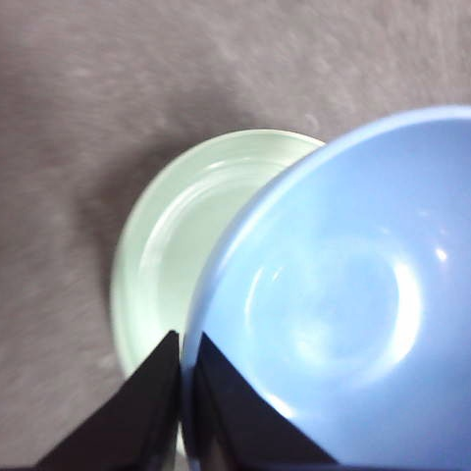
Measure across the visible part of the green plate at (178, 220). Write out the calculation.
True size ≈ 15.0 cm
Edges: (113, 330), (261, 129)
Apparent size = √((261 - 113)² + (330 - 129)²) = 250 px
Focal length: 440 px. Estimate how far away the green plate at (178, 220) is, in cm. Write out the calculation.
Distance = focal length × true size / apparent size = 440 × 15.0 / 250 = 26.4 cm
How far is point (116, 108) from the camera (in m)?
0.282
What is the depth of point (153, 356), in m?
0.105
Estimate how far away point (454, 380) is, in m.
0.155
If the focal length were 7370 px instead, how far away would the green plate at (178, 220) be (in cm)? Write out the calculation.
Distance = focal length × true size / apparent size = 7370 × 15.0 / 250 = 442.2 cm
